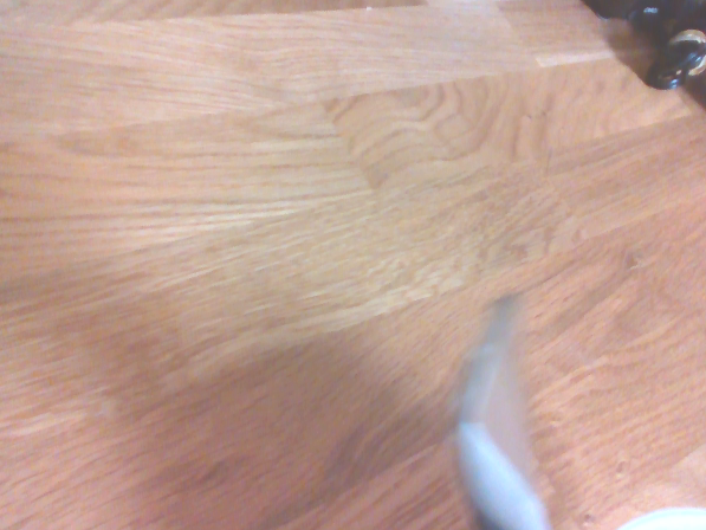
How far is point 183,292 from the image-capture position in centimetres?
23.1

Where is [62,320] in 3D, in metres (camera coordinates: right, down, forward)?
(-0.085, 0.016, 0.211)

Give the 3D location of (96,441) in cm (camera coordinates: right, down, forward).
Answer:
(-7.0, 4.8, 19.9)

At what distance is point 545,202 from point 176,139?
0.549ft

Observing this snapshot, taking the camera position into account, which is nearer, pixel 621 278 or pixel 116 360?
pixel 116 360

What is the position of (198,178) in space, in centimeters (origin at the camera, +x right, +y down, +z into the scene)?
(-5.5, -3.1, 25.5)

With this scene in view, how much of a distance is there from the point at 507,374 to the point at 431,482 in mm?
57

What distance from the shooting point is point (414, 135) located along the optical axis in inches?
12.33

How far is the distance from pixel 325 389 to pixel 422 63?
0.178 meters

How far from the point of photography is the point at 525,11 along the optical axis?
402mm

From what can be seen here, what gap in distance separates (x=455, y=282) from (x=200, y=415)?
0.378ft

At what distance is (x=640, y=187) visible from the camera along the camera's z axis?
1.199 ft

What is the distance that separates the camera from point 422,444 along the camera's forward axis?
240mm

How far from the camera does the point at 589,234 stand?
330 millimetres

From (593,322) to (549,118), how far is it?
11.4 cm

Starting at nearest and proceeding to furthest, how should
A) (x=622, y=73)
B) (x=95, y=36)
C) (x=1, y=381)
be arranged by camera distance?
(x=1, y=381) < (x=95, y=36) < (x=622, y=73)

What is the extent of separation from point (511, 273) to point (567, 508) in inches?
3.64

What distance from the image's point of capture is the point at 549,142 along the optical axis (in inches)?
13.84

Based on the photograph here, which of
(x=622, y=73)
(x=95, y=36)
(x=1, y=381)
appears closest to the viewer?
(x=1, y=381)

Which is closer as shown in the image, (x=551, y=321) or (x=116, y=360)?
(x=116, y=360)

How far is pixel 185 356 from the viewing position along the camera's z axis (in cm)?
22.1

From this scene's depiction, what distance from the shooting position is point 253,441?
0.217 meters
